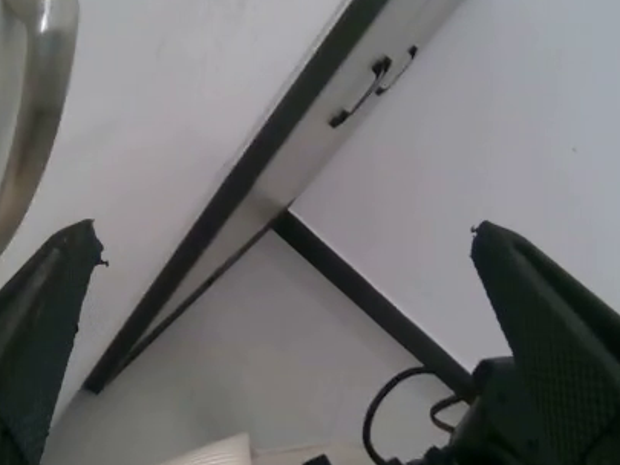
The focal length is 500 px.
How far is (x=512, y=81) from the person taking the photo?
1.032m

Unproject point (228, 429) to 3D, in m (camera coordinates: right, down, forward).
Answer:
(-0.173, 0.414, 1.011)

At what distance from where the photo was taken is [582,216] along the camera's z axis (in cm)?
106.9

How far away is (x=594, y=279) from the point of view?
1.090m

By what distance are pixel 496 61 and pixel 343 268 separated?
567 mm

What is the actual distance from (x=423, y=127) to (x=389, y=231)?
24.6 cm

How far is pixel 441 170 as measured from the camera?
1.120 metres

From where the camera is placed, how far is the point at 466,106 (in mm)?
1067

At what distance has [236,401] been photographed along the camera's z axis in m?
1.041

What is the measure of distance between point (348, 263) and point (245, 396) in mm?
416

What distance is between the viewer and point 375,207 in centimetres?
114.9

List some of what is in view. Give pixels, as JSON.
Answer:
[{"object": "handles", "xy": [37, 124]}]

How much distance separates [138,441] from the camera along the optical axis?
33.44 inches

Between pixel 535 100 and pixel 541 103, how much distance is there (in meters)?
0.013

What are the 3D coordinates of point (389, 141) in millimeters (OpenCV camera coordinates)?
(159, -187, 1061)
